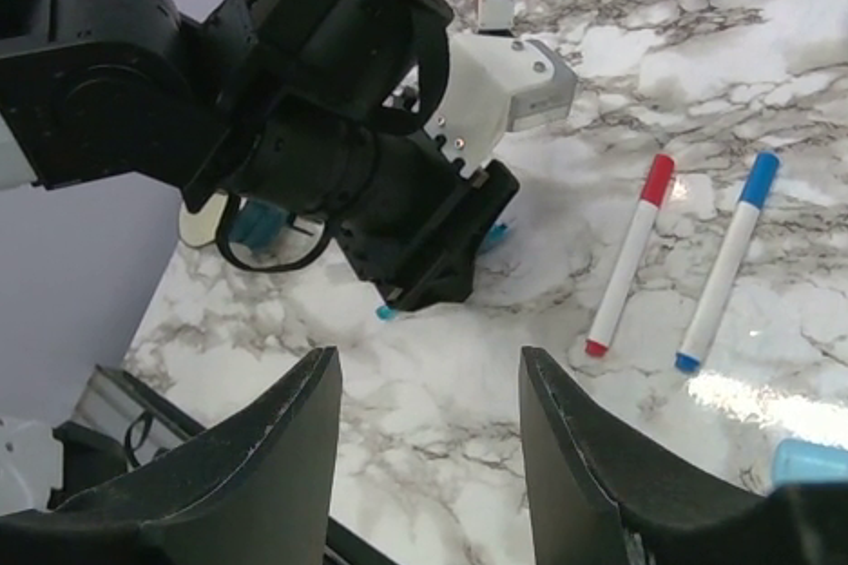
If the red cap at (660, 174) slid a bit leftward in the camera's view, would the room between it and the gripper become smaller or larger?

smaller

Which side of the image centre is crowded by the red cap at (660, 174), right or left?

right

